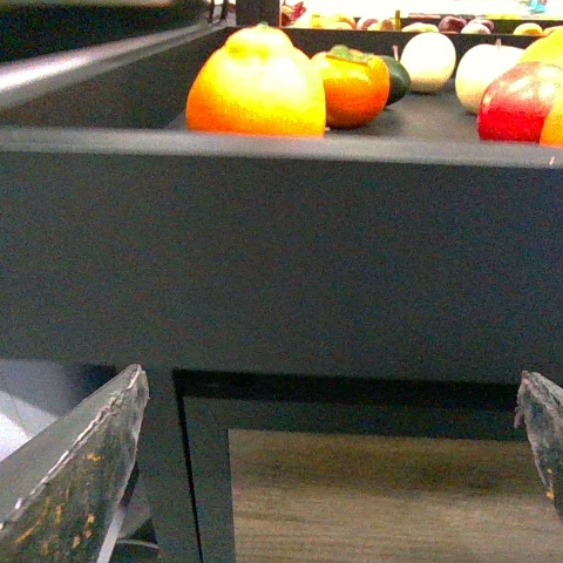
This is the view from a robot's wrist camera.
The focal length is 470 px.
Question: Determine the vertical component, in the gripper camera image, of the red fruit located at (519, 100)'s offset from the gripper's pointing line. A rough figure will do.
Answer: Up by 2 centimetres.

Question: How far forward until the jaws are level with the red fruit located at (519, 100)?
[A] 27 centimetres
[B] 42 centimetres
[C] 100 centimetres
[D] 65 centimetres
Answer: A

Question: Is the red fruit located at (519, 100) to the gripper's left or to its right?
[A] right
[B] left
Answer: A

